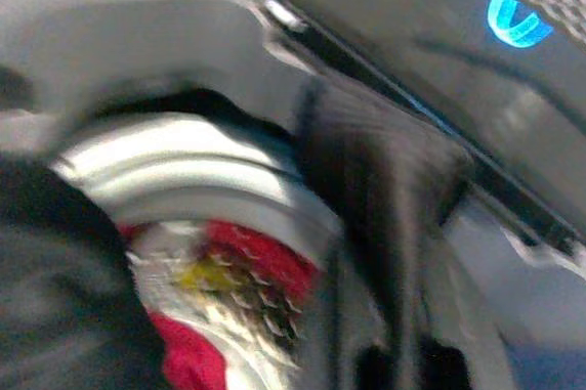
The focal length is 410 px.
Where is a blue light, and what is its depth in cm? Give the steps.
Location: (514, 19)
Edge pixels: (488, 5), (539, 41)
Size in pixels = sqrt((539 - 488)^2 + (41 - 5)^2) = 62 px
True size ≈ 5.0 cm
Distance from the camera = focal length * true size / size in pixels = 410 * 5.0 / 62 = 33.1 cm
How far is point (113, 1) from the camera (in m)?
0.245
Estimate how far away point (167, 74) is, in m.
0.319
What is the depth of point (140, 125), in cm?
32.0
